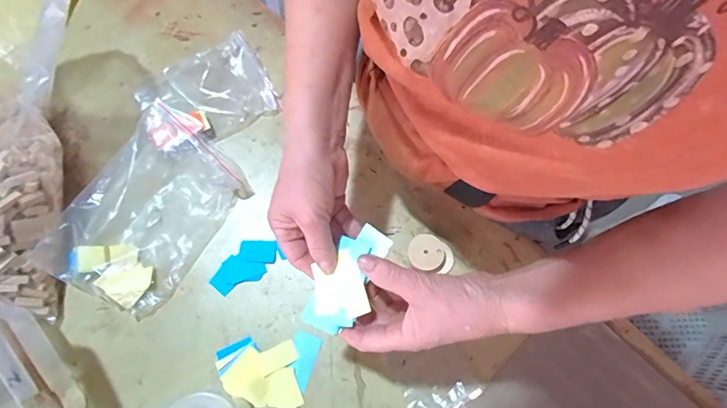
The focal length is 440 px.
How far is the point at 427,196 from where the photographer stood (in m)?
0.558

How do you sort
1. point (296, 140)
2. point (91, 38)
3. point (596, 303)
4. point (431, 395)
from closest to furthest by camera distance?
1. point (596, 303)
2. point (296, 140)
3. point (431, 395)
4. point (91, 38)

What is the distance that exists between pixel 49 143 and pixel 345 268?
0.379 metres

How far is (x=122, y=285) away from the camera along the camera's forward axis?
1.622 feet

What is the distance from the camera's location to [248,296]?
1.704 feet

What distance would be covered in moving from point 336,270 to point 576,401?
0.321 m

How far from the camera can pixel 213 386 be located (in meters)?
0.485

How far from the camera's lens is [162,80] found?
59.3cm

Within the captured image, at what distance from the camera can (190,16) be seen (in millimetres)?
632

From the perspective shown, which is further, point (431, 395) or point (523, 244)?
point (523, 244)

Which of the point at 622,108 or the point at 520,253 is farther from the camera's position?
the point at 520,253

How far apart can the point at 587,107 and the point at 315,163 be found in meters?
0.207

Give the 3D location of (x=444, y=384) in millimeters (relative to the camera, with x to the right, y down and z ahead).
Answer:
(91, 202, 490)

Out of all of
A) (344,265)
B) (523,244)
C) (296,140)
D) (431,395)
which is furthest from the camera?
(523,244)

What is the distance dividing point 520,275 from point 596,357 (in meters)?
0.238

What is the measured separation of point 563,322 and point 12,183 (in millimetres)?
536

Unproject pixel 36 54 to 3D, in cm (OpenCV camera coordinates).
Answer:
(-31.3, -14.3, 42.1)

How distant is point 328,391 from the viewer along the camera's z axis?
1.611 ft

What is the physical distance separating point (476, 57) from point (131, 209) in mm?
455

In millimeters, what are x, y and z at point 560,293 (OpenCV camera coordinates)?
(142, 65, 318)

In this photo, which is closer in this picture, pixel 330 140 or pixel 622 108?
pixel 622 108

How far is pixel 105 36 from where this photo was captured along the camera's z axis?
619 mm

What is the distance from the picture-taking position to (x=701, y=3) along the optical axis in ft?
0.507
